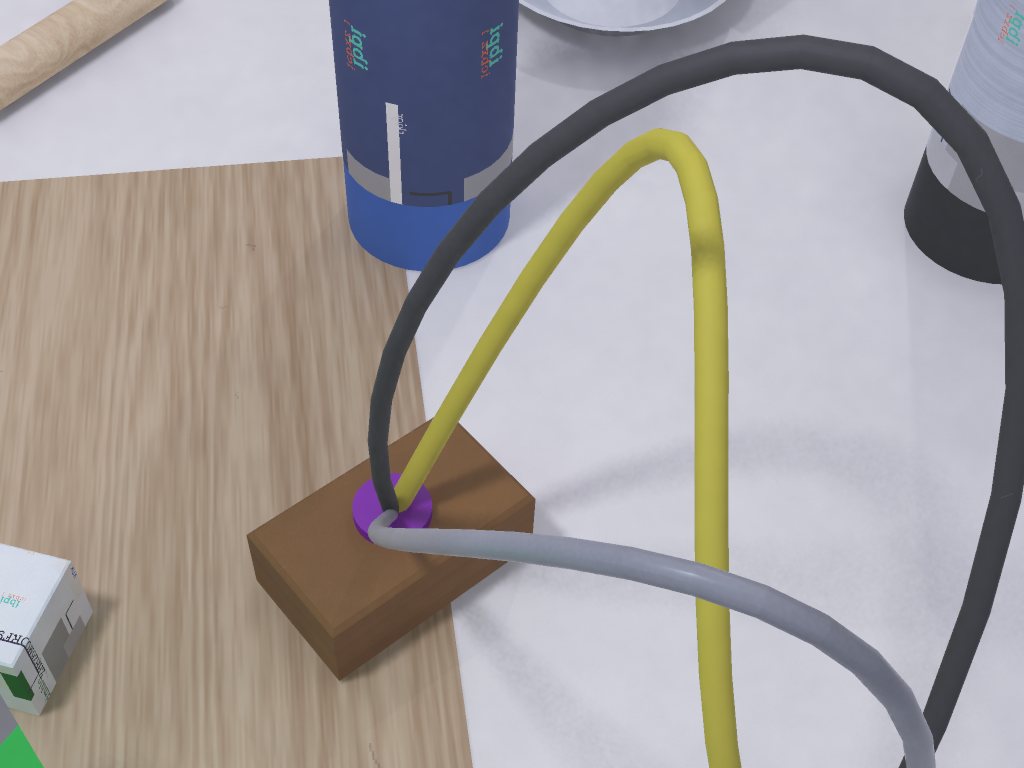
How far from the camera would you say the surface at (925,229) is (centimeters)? about 61.6 cm
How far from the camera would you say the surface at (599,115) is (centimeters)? about 27.0 cm
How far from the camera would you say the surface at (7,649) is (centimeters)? about 43.9 cm
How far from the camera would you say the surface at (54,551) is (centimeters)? about 50.6 cm
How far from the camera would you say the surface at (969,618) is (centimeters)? about 30.2 cm
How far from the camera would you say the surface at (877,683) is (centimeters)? about 18.4 cm
